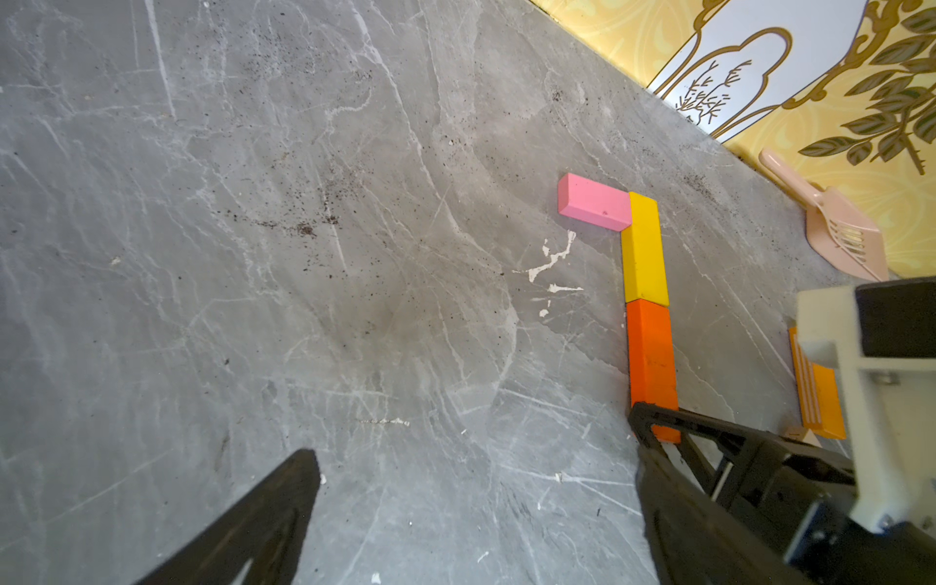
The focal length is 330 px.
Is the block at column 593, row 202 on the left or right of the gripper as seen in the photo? right
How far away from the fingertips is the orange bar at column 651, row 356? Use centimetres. 18.3
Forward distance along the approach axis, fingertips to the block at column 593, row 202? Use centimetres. 19.4
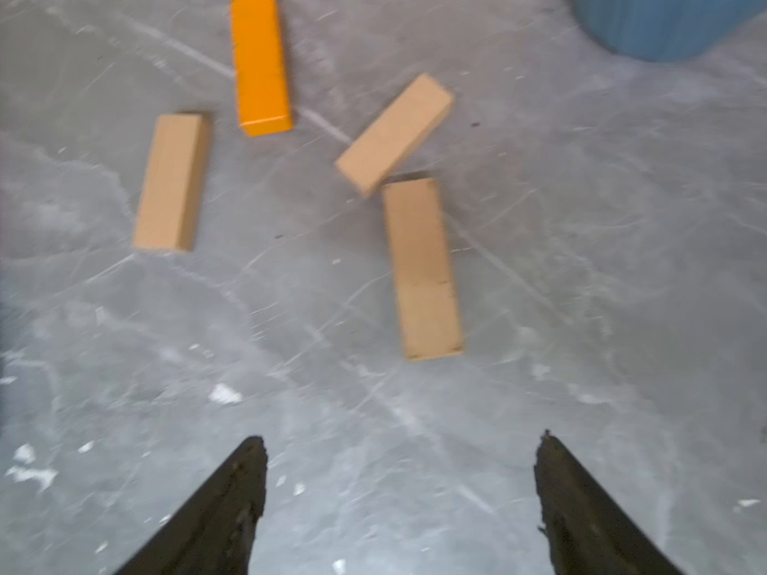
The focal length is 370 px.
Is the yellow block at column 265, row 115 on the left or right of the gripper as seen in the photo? left
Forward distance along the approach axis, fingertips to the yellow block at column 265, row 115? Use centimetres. 16.7
